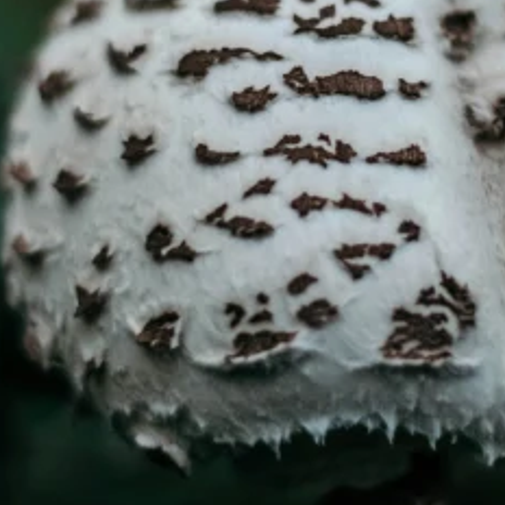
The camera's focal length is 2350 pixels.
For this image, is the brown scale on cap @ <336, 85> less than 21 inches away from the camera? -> Yes.
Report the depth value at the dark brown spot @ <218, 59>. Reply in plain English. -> About 10.0 inches from the camera.
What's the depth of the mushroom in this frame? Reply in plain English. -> I'd estimate 9.7 inches.
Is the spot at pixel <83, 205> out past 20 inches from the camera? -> No.
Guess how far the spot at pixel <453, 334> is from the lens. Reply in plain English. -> Around 9.6 inches.
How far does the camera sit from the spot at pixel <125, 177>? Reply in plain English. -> 10.0 inches from the camera.
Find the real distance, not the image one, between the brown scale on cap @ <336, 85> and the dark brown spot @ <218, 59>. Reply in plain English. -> Looks like 0.5 inches.
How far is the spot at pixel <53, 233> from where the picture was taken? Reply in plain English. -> 10.3 inches from the camera.
